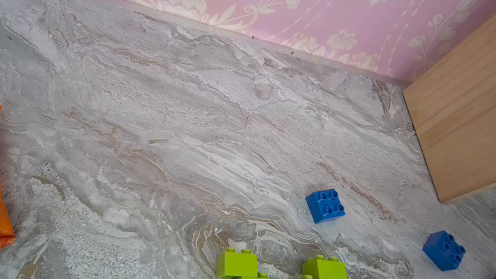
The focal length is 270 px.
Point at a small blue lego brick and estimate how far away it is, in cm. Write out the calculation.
Position in the image: (442, 249)
Endpoints: (433, 261), (455, 240)
Size in pixels = sqrt((455 - 433)^2 + (261 - 240)^2) = 30 px
Physical size: about 3.7 cm
Distance = focal length * physical size / size in pixels = 270 * 3.7 / 30 = 33.3 cm
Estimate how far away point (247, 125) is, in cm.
37.5
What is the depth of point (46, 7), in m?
0.389
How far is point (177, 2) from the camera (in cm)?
45.7
